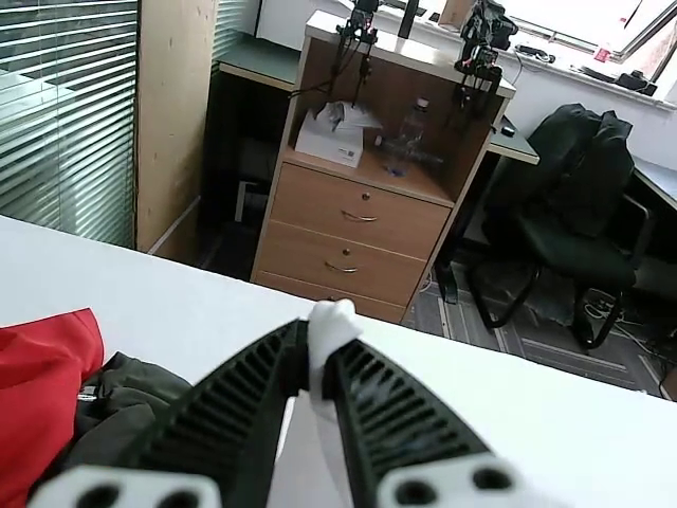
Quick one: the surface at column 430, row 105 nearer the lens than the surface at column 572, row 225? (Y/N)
Y.
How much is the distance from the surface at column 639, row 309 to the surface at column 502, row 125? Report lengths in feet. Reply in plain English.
approx 3.8ft
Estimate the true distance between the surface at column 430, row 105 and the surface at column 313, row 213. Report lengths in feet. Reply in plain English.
1.5ft
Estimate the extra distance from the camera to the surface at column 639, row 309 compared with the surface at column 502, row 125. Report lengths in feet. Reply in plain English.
1.4ft behind.
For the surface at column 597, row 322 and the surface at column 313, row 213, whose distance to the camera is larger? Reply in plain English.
That's the surface at column 597, row 322.
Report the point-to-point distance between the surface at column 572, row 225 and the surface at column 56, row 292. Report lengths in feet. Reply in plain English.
They're about 6.4ft apart.
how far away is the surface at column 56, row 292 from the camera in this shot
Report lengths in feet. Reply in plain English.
1.7ft, roughly.
